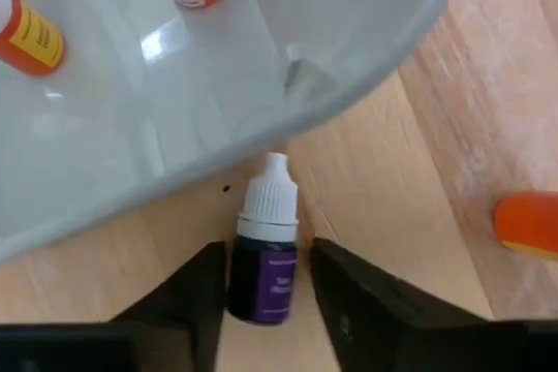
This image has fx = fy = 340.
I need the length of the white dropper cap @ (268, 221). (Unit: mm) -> I'd guess 27 millimetres.
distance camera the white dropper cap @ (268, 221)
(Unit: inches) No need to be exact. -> The depth is 4 inches.
